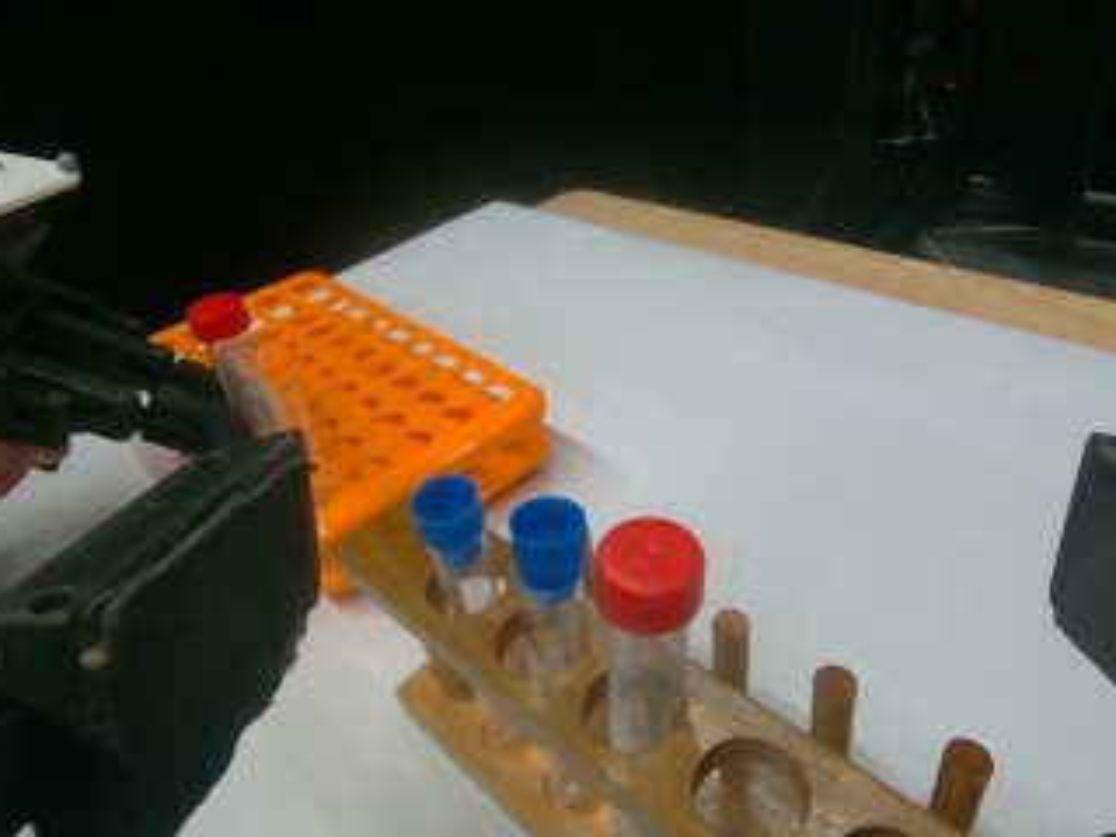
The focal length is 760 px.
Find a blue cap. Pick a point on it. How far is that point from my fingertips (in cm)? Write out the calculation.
Where the fingertips would meet: pixel (665, 462), depth ≈ 11.2 cm
Blue cap: pixel (549, 521), depth ≈ 16.1 cm
Forward = object depth - fingertip depth = 16.1 - 11.2 = 4.9 cm
Right of the fingertips ≈ -2.1 cm
Down from the fingertips ≈ 1.5 cm
Straight-line distance = sqrt(forward^2 + right^2 + down^2) = sqrt(4.9^2 + (-2.1)^2 + 1.5^2) = 5.5 cm
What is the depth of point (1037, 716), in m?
0.241
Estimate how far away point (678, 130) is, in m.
1.634
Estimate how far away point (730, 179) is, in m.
1.647
